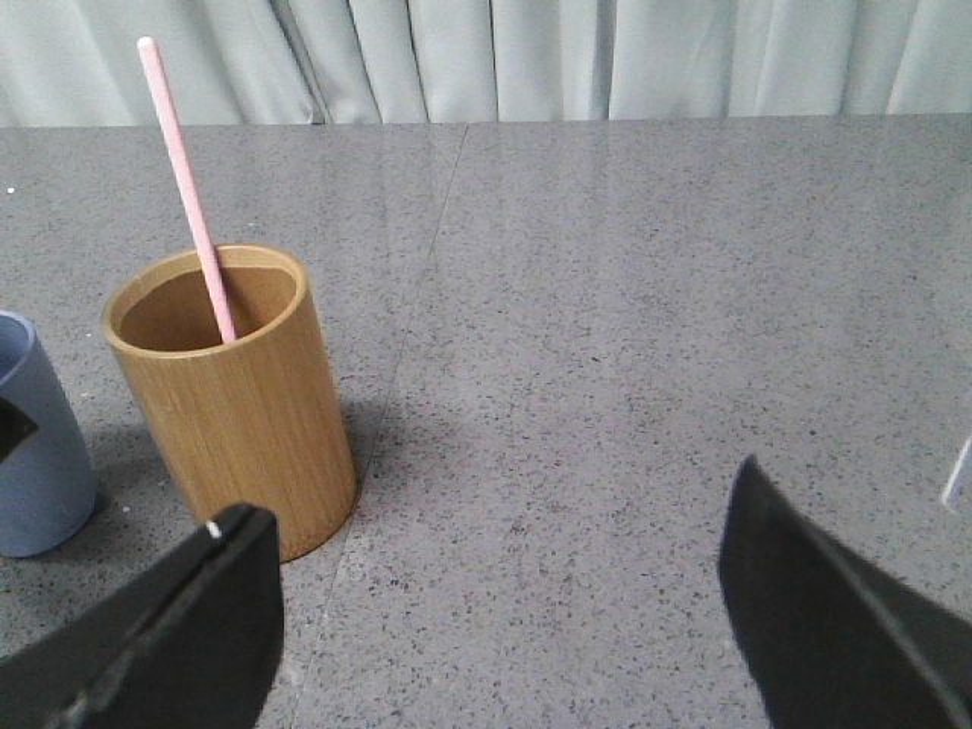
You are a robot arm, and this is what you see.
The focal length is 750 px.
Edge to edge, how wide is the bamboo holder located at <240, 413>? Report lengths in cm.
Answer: About 7.7 centimetres.
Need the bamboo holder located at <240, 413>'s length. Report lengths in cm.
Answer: About 15.0 centimetres.
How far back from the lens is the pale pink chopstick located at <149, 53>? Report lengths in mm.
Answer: About 308 millimetres.
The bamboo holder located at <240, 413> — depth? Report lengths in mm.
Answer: About 300 millimetres.
